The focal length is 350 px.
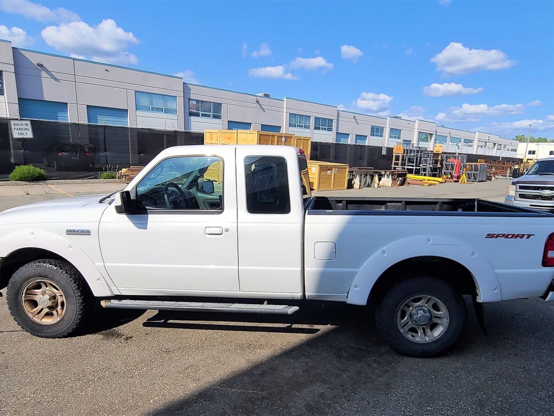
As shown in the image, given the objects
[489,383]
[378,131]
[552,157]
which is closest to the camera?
[489,383]

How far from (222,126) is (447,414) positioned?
38892 millimetres

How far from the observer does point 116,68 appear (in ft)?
104

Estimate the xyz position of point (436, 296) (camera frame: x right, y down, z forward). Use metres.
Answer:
(1.44, 0.79, 3.04)

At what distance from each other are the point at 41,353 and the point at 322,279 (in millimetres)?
2663

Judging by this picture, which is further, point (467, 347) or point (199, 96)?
point (199, 96)

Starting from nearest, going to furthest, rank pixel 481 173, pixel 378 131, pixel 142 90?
pixel 481 173 → pixel 142 90 → pixel 378 131

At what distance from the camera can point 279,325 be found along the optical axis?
3.84m

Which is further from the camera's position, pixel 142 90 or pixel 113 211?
pixel 142 90

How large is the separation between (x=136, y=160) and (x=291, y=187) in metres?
18.1

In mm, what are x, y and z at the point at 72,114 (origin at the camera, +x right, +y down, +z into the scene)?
(-17407, -7965, 30401)

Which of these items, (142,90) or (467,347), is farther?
(142,90)

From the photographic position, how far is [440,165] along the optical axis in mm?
26875

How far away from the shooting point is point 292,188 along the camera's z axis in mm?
3165

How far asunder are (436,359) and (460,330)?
0.36 meters

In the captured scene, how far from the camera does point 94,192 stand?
47.4 ft

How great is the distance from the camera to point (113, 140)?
18.5 m

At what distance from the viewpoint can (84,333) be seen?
144 inches

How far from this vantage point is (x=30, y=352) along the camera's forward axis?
3303mm

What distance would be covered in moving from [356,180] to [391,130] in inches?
1753

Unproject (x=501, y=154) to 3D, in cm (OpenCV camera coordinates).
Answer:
(5188, -1237, 7728)

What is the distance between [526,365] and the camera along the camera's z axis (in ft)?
9.98

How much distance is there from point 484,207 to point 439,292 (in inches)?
75.3
